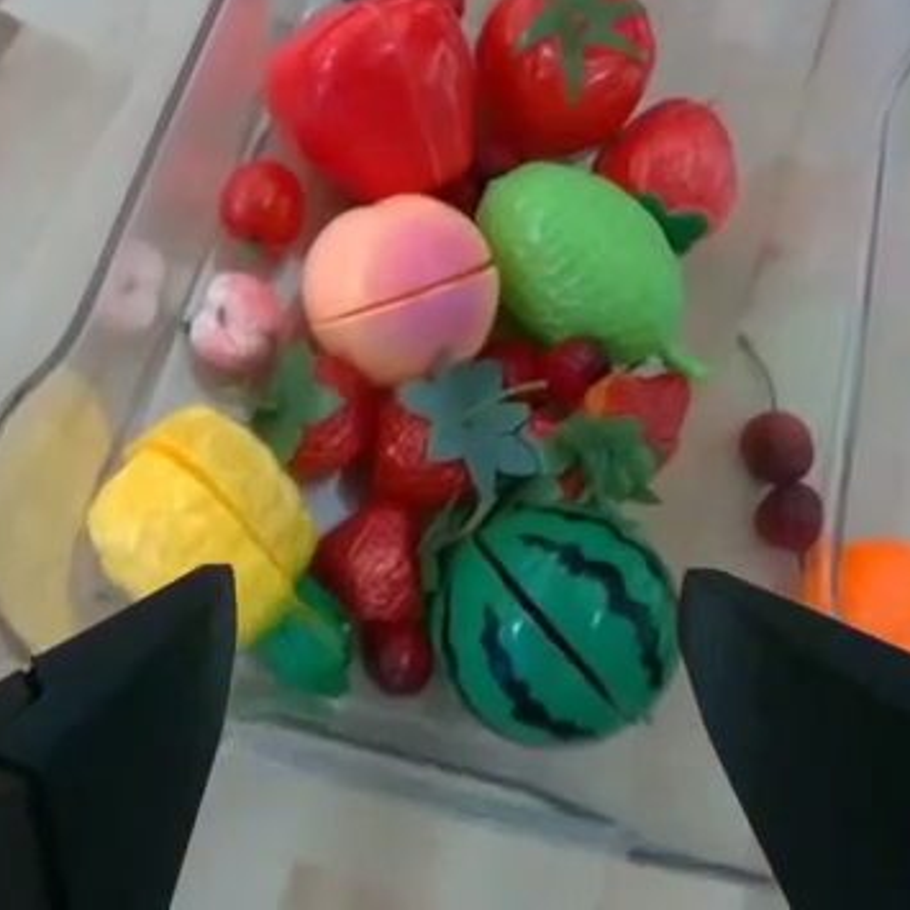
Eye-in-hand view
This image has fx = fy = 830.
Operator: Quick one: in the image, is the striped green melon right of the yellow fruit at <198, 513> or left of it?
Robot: right
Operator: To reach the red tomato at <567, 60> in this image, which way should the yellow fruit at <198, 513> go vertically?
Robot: up
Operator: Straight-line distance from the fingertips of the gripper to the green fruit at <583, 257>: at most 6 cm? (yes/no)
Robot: no
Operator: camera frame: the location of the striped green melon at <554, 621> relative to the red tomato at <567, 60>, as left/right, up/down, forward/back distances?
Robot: 1.5 cm left; 15.2 cm down; 5.3 cm back
